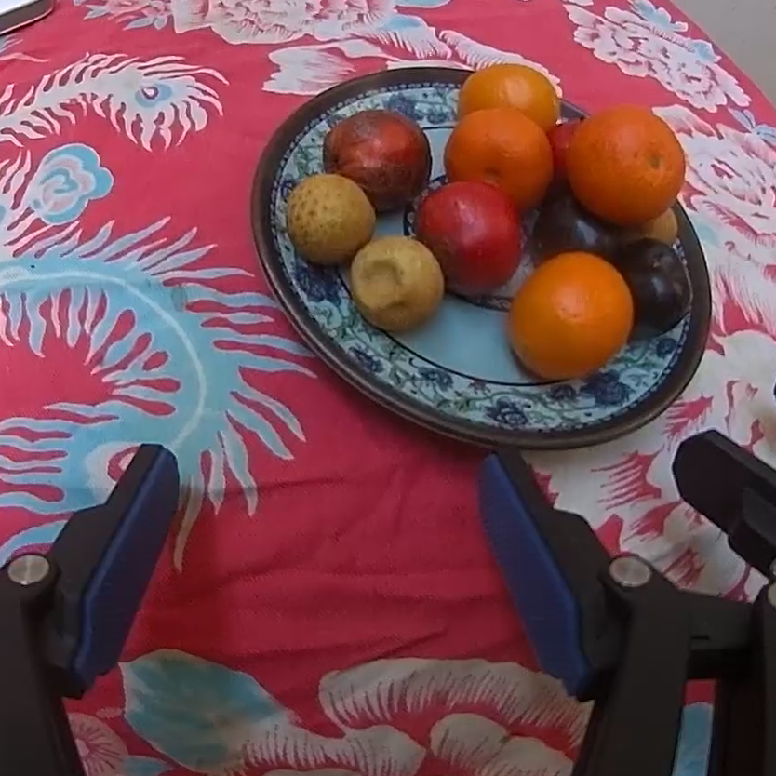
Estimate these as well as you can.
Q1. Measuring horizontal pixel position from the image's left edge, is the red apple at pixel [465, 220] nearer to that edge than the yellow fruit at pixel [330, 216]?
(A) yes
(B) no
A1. B

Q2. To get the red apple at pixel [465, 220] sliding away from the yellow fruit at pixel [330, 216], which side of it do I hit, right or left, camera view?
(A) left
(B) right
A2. A

